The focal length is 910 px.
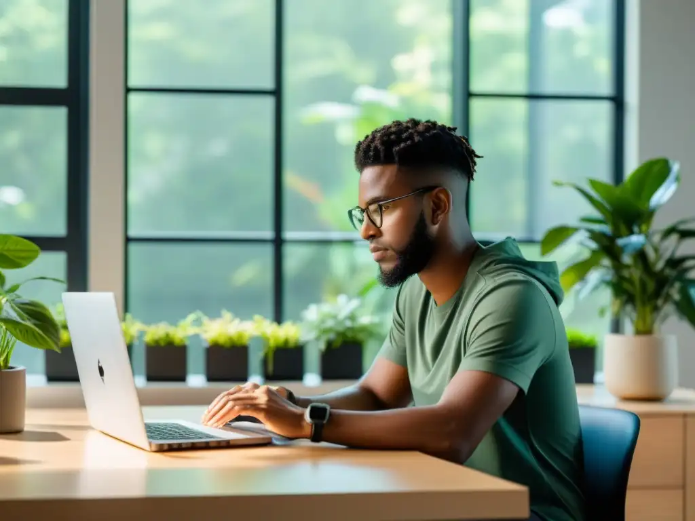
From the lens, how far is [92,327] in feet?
6.33

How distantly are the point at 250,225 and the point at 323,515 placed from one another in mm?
2970

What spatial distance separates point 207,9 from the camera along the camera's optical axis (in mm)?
4211

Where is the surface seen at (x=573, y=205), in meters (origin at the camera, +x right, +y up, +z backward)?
(1.10, 0.27, -4.43)

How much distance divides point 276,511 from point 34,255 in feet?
4.35

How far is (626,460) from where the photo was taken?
77.9 inches

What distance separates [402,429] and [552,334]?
0.46 meters

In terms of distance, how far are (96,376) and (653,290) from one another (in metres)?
2.46

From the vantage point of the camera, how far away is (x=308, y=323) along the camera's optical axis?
4.02 meters

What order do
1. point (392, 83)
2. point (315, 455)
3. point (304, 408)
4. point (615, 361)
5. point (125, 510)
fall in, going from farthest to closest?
point (392, 83)
point (615, 361)
point (304, 408)
point (315, 455)
point (125, 510)

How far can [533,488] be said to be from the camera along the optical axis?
6.50ft

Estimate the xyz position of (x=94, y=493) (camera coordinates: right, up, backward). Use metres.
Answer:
(-0.38, -0.35, -1.37)

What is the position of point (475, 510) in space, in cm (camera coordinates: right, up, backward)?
(20, -38, -139)

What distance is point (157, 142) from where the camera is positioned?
4.18m

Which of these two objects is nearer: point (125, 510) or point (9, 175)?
point (125, 510)

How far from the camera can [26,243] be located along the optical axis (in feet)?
7.85

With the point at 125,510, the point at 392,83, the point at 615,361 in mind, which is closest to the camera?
the point at 125,510

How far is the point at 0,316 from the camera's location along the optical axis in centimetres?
219

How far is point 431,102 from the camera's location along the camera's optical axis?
4.34 m

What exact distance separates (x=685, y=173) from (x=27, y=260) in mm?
3098

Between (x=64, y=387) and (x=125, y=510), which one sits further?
(x=64, y=387)

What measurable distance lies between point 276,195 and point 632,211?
158 cm

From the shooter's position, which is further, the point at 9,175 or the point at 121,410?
the point at 9,175
